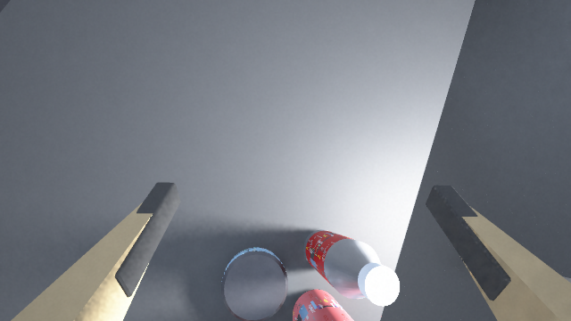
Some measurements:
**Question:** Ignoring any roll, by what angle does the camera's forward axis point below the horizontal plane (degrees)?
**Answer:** 77°

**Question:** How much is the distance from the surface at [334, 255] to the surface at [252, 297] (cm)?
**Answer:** 13.3 centimeters

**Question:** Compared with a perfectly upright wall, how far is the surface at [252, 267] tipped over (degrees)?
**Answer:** 90°

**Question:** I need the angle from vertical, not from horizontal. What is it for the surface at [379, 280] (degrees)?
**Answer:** 90°

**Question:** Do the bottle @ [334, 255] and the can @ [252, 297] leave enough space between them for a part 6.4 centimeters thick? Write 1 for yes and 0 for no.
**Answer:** 0

